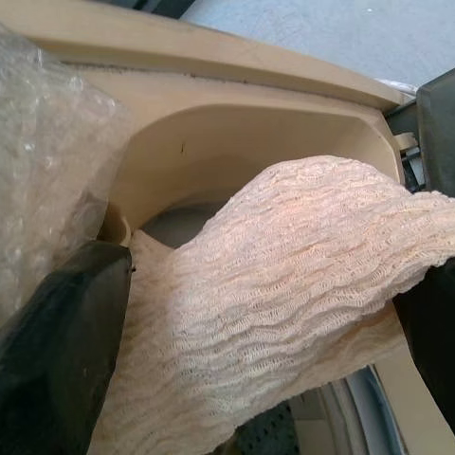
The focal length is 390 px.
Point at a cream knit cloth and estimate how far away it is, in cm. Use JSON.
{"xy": [310, 284], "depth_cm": 8.2}
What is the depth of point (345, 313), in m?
0.08
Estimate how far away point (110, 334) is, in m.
0.08
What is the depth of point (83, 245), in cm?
8.4
